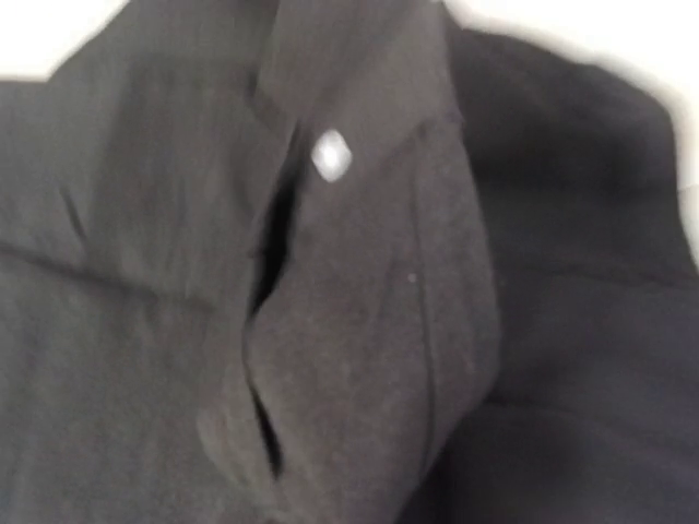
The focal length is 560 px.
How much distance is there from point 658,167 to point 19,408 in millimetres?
290

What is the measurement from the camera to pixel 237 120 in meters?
0.230

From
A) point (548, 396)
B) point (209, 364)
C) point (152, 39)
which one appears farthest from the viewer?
point (152, 39)

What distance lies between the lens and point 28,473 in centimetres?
21.1

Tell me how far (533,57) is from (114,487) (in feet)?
0.824

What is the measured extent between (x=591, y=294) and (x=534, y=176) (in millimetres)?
53

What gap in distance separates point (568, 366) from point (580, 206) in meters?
0.072

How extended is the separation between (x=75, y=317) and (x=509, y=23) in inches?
8.98

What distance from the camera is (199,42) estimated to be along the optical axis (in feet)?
0.786

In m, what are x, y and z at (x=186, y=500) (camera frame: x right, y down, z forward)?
(-0.061, 0.092, 0.201)

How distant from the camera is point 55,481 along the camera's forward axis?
0.688ft

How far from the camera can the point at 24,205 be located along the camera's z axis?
22.9 cm

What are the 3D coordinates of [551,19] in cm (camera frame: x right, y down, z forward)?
(9.4, -11.1, 23.3)

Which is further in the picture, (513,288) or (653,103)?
(653,103)

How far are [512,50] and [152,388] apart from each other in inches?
8.05

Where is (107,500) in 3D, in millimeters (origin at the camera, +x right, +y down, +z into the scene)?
(-96, 97, 207)

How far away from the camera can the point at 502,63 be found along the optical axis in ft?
0.724

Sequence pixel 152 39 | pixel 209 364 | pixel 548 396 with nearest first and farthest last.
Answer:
pixel 548 396 → pixel 209 364 → pixel 152 39

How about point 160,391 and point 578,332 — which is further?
point 160,391

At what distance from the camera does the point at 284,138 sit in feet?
0.720

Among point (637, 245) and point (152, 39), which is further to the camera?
point (152, 39)

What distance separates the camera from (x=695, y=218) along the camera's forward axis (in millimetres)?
218

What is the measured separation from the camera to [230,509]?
0.645 ft
